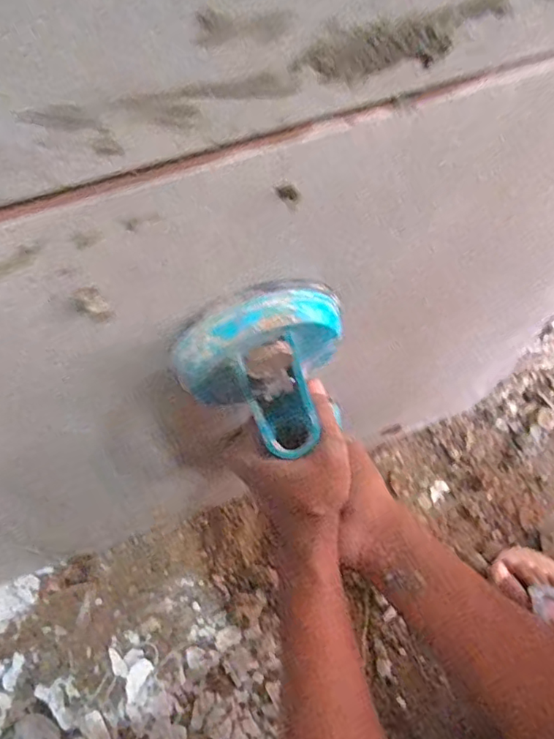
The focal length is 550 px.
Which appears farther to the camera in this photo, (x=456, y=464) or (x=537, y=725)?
(x=456, y=464)

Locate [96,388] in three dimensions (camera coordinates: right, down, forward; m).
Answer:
(-0.112, 0.012, 0.342)

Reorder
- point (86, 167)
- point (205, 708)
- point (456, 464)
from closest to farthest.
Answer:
1. point (86, 167)
2. point (205, 708)
3. point (456, 464)

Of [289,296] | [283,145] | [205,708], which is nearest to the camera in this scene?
[283,145]

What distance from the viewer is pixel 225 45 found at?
0.598ft

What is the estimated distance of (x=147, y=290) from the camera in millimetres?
275

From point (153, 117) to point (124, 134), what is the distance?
0.01 m

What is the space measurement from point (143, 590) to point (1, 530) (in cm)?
24.6

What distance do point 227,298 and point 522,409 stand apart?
2.120 feet

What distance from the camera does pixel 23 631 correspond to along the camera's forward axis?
2.290ft

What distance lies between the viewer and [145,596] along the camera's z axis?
711mm

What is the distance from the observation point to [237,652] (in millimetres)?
667

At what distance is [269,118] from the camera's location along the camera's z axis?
0.704 ft

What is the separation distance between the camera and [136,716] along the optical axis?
64.7 cm

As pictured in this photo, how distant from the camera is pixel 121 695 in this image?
0.65m

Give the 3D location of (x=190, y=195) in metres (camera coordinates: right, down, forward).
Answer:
(-0.036, -0.072, 0.230)

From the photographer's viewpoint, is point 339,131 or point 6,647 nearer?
point 339,131

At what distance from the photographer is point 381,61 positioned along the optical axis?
0.689ft

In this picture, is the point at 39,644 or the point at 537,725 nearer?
the point at 537,725

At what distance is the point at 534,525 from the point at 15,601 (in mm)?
691

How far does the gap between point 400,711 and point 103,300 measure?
326 mm

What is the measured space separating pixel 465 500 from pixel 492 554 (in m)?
0.07

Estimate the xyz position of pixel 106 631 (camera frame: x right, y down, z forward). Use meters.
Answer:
(-0.214, 0.328, 0.695)
